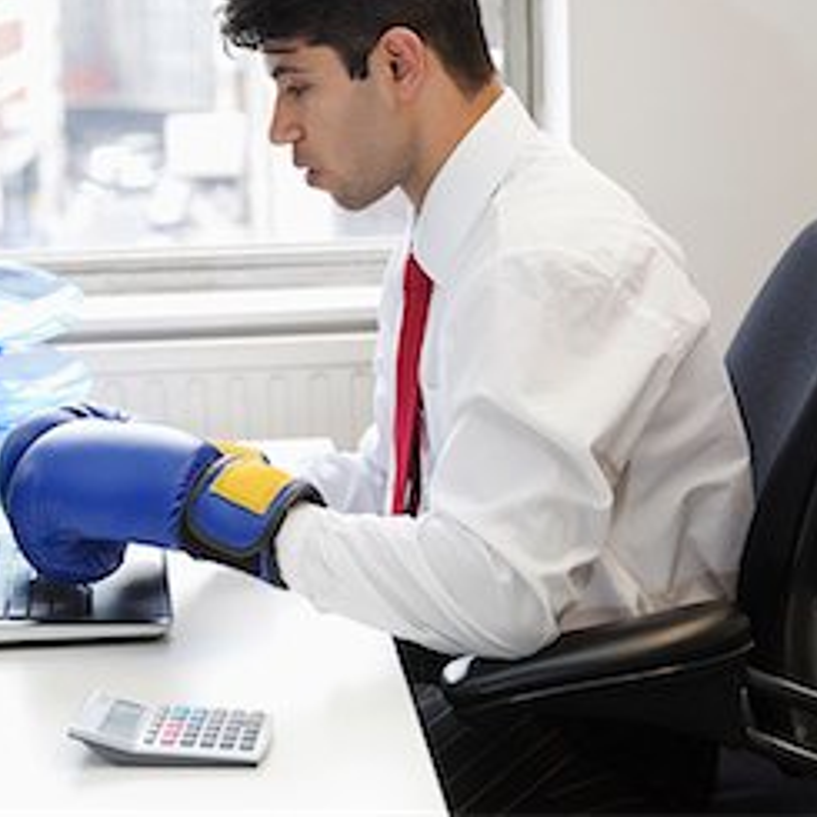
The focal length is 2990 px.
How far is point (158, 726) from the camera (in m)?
1.947
